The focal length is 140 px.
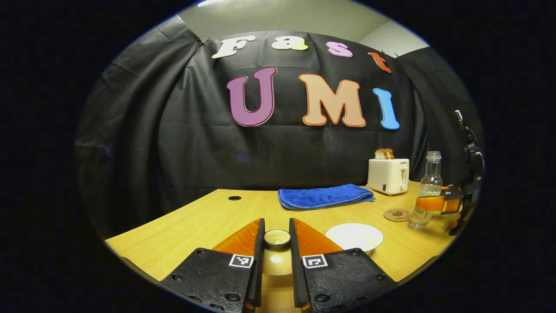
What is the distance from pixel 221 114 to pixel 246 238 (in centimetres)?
63.4

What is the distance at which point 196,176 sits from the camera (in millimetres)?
566

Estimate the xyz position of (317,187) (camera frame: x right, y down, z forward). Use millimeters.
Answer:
(190, 148, 623)

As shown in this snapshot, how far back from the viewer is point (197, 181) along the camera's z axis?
570 mm

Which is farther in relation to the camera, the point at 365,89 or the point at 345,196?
the point at 365,89

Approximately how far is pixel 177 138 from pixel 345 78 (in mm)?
875

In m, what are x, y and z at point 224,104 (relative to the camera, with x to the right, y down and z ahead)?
(-0.255, -0.303, 0.593)

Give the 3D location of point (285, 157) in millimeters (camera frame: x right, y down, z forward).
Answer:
(34, -12, 608)

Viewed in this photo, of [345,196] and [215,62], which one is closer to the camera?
[345,196]

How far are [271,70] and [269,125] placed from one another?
0.288 m

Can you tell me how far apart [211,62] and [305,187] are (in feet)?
3.181

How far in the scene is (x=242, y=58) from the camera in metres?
0.578

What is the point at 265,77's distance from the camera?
510mm

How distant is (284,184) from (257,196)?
0.488 ft

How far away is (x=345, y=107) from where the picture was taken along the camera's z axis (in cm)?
56.0

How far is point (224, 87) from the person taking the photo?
1.917 feet

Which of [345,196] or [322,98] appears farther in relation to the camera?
[322,98]

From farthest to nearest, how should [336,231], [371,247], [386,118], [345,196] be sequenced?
[386,118] → [345,196] → [336,231] → [371,247]

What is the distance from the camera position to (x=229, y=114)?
59.9 centimetres

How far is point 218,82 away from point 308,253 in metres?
0.810

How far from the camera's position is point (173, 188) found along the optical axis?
1.508 feet

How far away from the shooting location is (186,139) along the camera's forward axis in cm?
52.1

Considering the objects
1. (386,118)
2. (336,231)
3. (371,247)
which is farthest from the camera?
(386,118)
